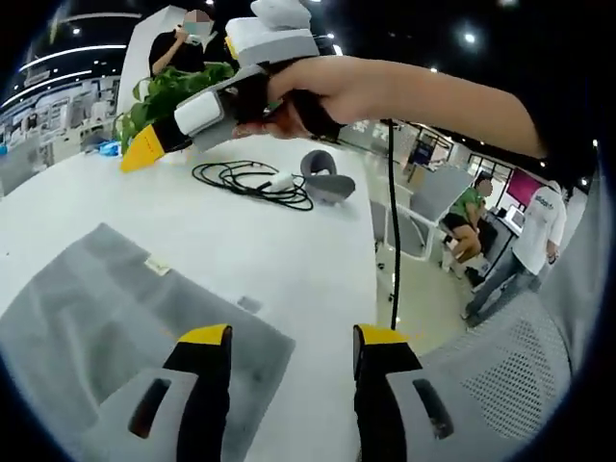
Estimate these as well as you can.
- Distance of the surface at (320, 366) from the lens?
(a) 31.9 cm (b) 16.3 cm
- b
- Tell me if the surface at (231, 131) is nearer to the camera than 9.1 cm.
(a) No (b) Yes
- a
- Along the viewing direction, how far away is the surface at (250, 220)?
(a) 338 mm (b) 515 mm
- a
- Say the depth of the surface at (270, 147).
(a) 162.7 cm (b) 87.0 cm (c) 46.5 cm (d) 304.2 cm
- b
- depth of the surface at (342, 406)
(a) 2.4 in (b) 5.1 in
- b
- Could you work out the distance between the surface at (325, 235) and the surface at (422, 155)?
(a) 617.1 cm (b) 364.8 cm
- a
